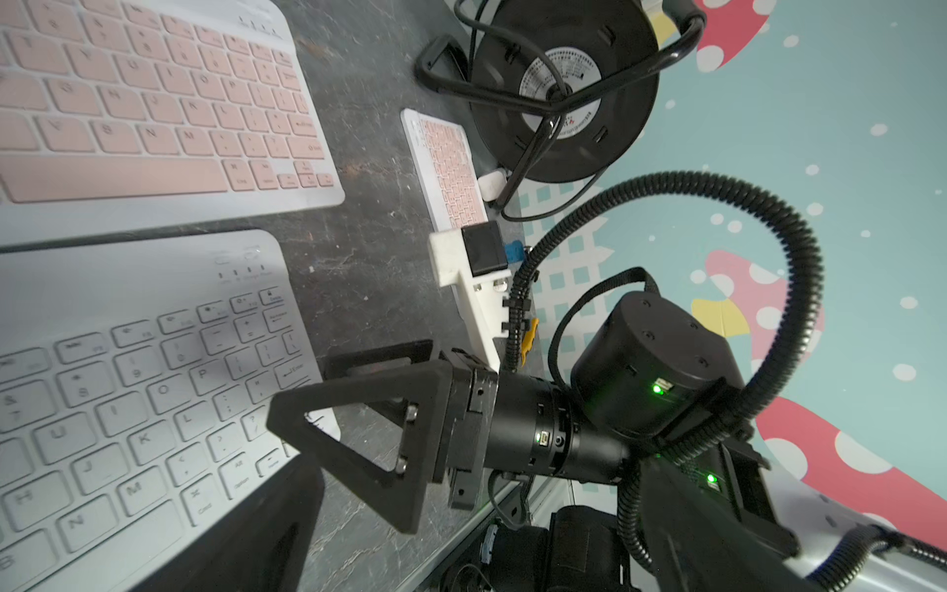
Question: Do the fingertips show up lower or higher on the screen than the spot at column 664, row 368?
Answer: lower

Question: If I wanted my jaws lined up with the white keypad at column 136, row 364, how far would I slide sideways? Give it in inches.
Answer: left by 6.5 in

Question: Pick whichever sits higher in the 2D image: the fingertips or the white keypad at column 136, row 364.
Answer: the white keypad at column 136, row 364

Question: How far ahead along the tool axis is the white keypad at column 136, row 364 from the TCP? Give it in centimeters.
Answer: 6.4 cm

